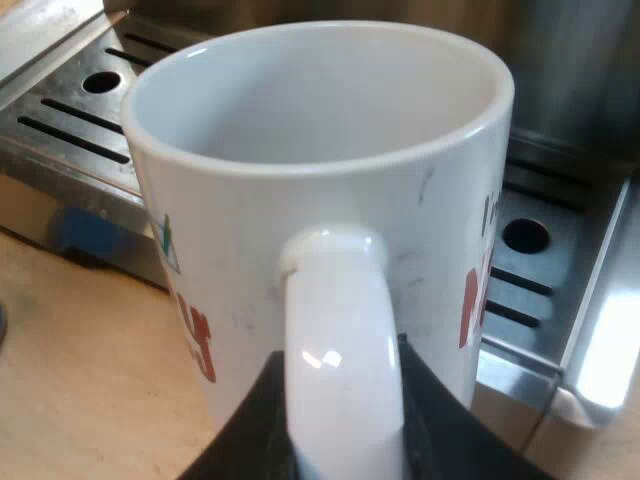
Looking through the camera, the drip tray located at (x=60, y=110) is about 12 inches away.
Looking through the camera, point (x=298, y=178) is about 4 inches away.
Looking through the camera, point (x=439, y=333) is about 6 inches away.
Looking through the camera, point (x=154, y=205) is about 5 inches away.
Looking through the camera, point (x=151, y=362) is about 11 inches away.
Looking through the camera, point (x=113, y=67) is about 13 inches away.
